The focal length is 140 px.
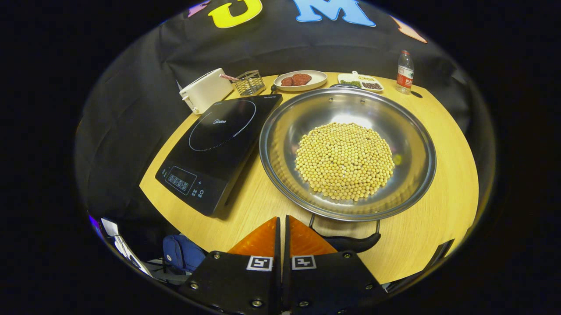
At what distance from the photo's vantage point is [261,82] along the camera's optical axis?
47.7cm

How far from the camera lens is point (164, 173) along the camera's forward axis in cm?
24.4

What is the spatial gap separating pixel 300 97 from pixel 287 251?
27.4 centimetres

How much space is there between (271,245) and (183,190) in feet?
0.672

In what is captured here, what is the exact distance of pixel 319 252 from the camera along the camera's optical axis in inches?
2.96

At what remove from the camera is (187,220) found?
22.3cm

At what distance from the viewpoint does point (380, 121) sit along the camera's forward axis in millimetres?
222

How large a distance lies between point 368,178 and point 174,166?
0.378 metres

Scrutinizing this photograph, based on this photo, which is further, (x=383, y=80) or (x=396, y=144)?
(x=383, y=80)

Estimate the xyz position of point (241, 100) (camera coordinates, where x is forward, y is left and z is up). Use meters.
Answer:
(0.370, 0.120, 0.203)

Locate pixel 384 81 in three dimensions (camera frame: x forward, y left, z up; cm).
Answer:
(39.2, -44.3, 39.0)

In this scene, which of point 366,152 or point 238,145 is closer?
point 366,152

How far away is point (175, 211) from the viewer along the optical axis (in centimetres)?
24.1

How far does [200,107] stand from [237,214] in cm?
48.2

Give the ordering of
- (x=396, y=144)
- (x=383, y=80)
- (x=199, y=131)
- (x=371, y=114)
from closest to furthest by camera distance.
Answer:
(x=396, y=144) < (x=371, y=114) < (x=199, y=131) < (x=383, y=80)

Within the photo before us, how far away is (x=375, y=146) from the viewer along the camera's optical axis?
8.35 inches

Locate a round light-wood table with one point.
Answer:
(442, 144)

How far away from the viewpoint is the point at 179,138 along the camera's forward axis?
43.1 cm
